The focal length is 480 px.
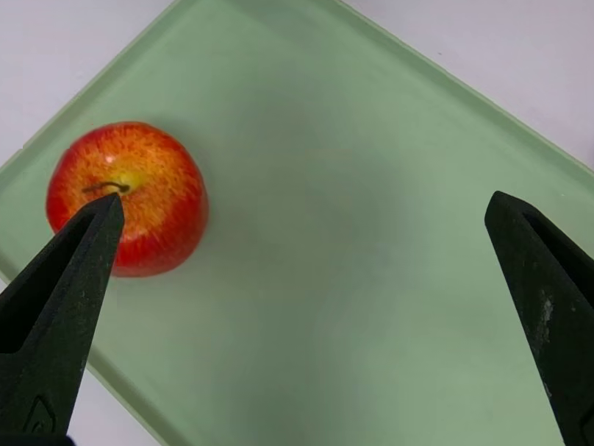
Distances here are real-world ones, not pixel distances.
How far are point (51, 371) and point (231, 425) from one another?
19.6 centimetres

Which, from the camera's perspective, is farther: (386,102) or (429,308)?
(386,102)

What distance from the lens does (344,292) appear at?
271mm

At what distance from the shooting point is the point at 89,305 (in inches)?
3.66

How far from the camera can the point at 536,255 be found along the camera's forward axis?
9.9 cm

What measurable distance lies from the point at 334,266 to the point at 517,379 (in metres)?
0.113

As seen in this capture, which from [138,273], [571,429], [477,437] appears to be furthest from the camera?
[477,437]

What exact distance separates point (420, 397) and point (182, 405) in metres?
0.127

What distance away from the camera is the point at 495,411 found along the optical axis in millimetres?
255

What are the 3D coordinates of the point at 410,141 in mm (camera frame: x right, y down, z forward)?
(68, -49, 295)

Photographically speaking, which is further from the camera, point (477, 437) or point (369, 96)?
point (369, 96)

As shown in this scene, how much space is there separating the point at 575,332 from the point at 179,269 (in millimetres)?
221

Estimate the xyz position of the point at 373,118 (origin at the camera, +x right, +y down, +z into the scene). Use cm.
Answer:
(4.7, -6.5, 29.9)

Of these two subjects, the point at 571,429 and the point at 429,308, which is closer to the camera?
the point at 571,429

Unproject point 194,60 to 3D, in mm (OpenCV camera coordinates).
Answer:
(-68, -106, 309)

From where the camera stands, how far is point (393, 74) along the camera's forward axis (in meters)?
0.307

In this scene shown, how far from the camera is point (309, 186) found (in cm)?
28.7

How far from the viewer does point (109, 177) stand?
220mm

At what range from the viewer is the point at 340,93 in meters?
0.303

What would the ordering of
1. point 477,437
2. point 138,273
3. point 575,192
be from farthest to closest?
point 575,192
point 477,437
point 138,273

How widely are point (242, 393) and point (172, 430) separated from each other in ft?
0.140

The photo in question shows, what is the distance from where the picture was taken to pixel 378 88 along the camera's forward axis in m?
0.304

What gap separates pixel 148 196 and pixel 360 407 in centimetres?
15.5
